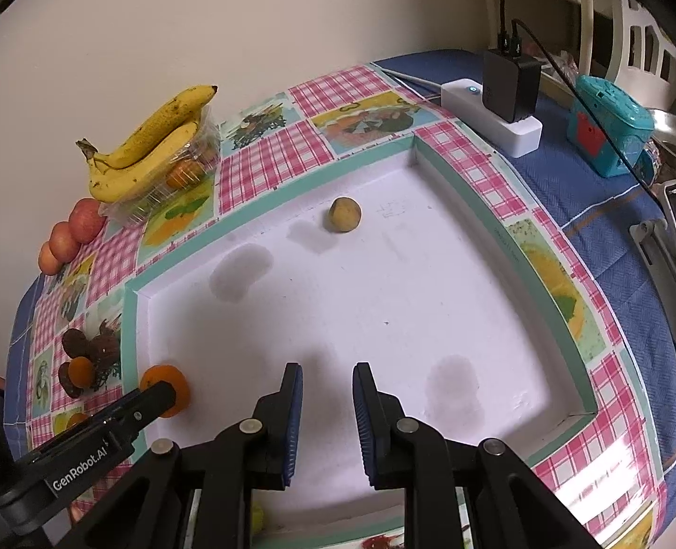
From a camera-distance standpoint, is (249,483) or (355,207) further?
(355,207)

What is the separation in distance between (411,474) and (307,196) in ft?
0.680

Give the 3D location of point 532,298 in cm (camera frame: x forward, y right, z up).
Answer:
(14.3, 11.6, -1.2)

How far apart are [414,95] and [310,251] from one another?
25.5 cm

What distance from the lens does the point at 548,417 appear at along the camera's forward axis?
0.396 feet

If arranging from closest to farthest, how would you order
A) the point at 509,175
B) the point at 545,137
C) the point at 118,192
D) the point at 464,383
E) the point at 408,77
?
the point at 464,383 < the point at 509,175 < the point at 545,137 < the point at 118,192 < the point at 408,77

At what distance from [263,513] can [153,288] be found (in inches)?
8.58

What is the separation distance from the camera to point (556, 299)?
153 millimetres

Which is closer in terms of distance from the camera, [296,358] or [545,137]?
[296,358]

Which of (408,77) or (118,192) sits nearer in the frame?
(118,192)

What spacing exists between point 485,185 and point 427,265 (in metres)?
0.094

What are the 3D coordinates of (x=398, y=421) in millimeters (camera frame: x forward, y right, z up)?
(74, 18, -42)

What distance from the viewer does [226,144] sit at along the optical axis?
0.355m

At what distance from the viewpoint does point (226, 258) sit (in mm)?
234

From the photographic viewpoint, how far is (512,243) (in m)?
0.149

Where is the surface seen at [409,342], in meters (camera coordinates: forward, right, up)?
(0.165, 0.043, -0.040)

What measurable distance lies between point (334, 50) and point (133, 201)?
0.369m

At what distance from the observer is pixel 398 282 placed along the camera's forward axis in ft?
0.607

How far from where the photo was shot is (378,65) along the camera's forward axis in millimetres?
366

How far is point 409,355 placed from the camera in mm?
162

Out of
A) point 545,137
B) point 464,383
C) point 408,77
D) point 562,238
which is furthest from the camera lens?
point 408,77

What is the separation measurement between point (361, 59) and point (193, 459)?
522mm

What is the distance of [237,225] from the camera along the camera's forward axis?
0.738 ft
